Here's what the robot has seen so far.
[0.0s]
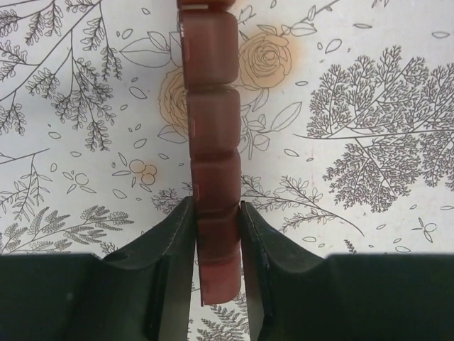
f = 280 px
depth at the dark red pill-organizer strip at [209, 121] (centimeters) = 11.2
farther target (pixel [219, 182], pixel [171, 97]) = pixel [171, 97]
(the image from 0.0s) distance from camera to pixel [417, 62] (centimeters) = 13.4
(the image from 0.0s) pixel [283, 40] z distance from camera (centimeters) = 13.4
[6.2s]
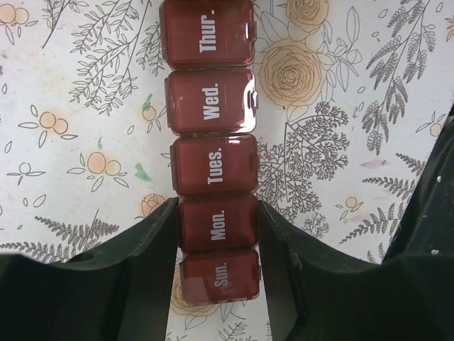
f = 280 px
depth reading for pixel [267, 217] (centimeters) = 11.8
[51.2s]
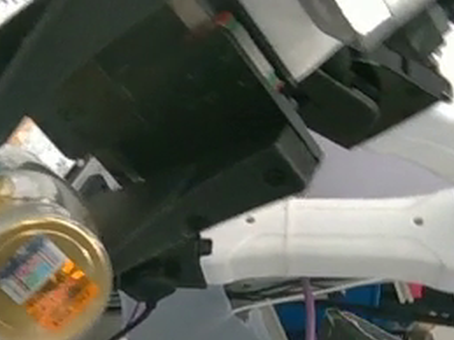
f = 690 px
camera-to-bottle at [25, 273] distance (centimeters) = 17.8
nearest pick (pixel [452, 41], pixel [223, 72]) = pixel [223, 72]
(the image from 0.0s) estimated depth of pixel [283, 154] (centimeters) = 15.5
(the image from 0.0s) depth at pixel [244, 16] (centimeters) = 13.1
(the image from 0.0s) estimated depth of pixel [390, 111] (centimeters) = 14.3
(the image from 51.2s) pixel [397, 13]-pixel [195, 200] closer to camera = pixel [397, 13]
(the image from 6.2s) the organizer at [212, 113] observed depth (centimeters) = 12.3
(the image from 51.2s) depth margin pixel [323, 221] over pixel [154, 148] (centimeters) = 26.1
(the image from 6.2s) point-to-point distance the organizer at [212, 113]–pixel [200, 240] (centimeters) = 5.9
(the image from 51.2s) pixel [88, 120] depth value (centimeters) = 26.0
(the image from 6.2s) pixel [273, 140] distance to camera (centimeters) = 17.2
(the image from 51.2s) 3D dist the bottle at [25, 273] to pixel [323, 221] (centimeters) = 36.3
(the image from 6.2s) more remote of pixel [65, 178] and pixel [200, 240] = pixel [65, 178]
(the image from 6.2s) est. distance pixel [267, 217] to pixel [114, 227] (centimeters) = 10.0
